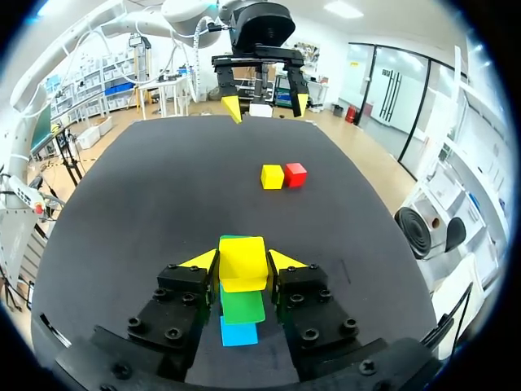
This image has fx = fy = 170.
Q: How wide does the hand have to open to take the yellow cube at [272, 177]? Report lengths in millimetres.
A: 36 mm
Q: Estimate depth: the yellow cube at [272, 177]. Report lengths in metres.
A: 0.278 m
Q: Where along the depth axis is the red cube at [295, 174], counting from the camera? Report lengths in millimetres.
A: 286 mm
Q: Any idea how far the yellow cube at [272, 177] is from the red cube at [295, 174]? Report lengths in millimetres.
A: 43 mm
